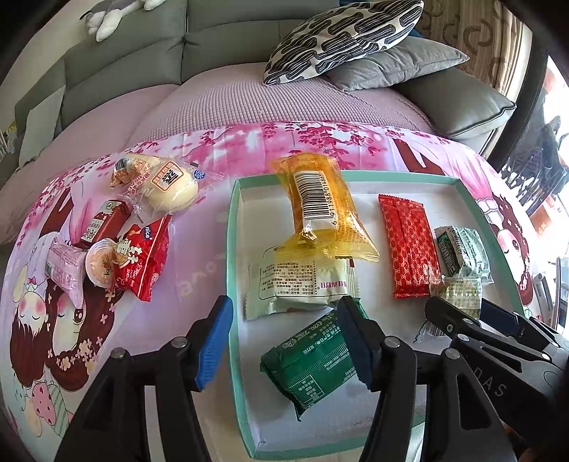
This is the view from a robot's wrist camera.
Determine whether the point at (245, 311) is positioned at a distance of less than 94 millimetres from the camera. No.
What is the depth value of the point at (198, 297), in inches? 6.8 inches.
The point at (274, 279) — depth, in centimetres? 16.1 centimetres.
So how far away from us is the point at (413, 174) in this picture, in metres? 0.216 metres.
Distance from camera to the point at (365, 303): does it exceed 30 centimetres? No.
